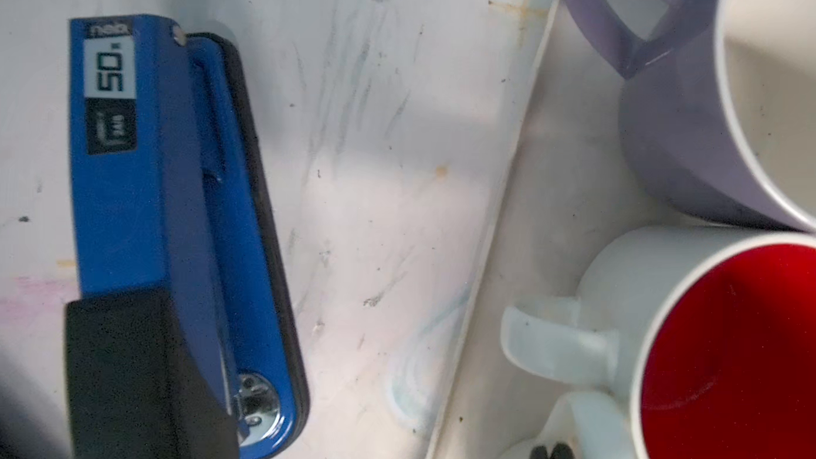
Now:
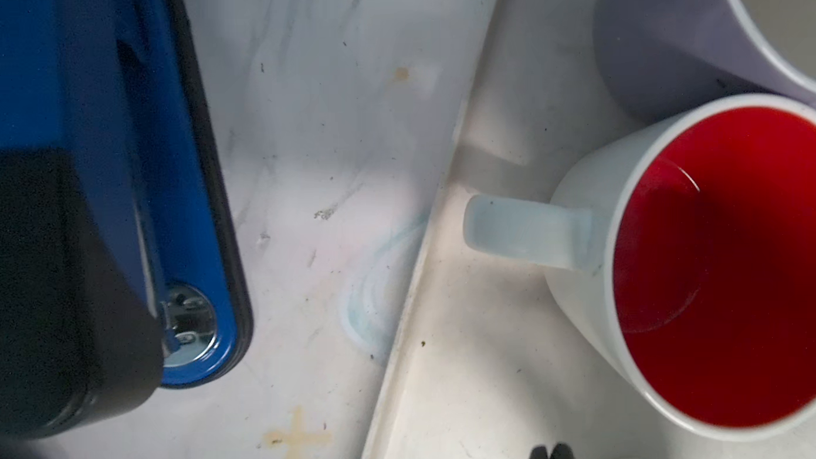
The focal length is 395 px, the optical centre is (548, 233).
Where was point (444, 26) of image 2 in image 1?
[479, 124]
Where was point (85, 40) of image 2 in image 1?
[180, 183]
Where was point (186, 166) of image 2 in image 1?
[255, 268]
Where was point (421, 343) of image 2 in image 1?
[459, 420]
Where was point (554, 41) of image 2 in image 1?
[581, 132]
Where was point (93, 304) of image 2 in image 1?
[187, 421]
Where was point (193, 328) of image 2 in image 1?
[259, 410]
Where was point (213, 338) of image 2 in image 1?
[276, 419]
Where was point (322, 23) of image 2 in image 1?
[370, 130]
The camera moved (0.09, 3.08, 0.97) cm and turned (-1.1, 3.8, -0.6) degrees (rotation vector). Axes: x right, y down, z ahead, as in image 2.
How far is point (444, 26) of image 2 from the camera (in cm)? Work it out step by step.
In image 1: (479, 124)
Lens distortion: small, but non-square pixels can throw off triangulation
Depth ≈ 16.0 cm
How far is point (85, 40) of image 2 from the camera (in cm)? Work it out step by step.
In image 1: (180, 183)
Lens distortion: small, but non-square pixels can throw off triangulation
Depth ≈ 10.8 cm
